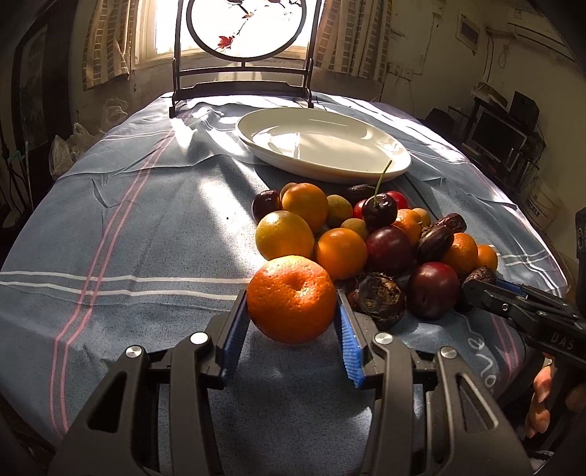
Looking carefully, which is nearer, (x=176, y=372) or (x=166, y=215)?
(x=176, y=372)

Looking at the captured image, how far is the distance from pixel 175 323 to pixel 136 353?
0.194ft

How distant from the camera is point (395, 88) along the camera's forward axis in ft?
3.571

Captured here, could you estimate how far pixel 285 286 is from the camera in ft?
0.323

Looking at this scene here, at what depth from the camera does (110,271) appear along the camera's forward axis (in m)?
0.137

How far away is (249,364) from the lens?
10.1 cm

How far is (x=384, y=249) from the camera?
0.149m

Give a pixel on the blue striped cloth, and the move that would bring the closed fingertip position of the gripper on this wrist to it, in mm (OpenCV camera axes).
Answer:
(146, 219), offset (-136, -55, 50)

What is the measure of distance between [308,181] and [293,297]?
0.175 meters

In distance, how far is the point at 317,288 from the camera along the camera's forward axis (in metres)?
0.100

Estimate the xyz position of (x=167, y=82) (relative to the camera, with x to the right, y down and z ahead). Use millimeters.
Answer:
(-686, -881, 881)

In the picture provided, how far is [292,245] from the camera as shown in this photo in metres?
0.145

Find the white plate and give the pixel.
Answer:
[366, 168]

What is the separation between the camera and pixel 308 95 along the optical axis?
492 millimetres

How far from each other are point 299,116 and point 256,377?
408 mm

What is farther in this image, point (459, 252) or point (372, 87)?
point (372, 87)

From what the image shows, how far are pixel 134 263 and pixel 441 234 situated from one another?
23.7cm

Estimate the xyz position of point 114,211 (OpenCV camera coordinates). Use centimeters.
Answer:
(-18.5, -3.1, 18.3)

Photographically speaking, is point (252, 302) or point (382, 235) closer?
point (252, 302)
